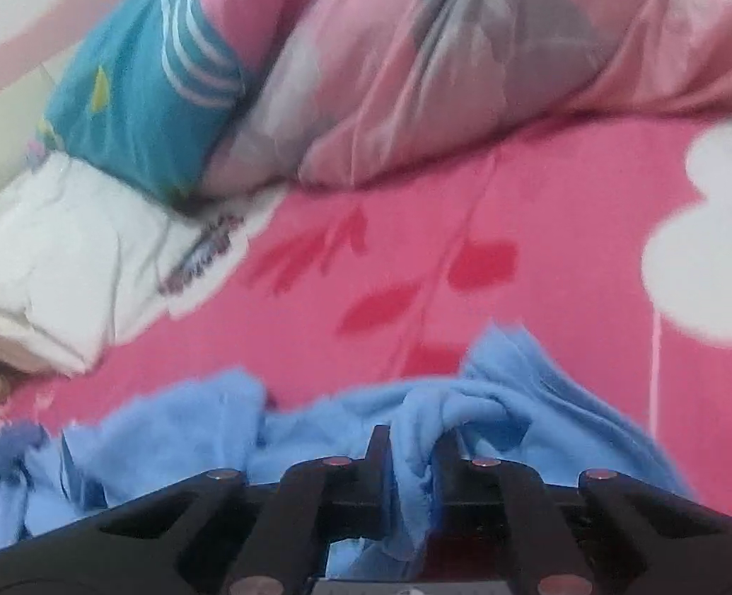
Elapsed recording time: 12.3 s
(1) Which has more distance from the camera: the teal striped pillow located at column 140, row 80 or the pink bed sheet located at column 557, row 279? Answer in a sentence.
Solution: Of the pink bed sheet located at column 557, row 279 and the teal striped pillow located at column 140, row 80, the camera is farther from the teal striped pillow.
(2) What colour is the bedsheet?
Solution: The bedsheet is mostly pink, with red and white patterns.
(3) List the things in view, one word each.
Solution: Cloth, bedsheet, bedding, gripper
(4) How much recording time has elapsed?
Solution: The elapsed recording time is 12.3 s.
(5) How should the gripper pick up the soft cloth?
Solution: Pinch a raised fold gently and lift it slowly so it doesn't snag.
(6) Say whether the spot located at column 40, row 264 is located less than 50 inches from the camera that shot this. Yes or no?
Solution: yes
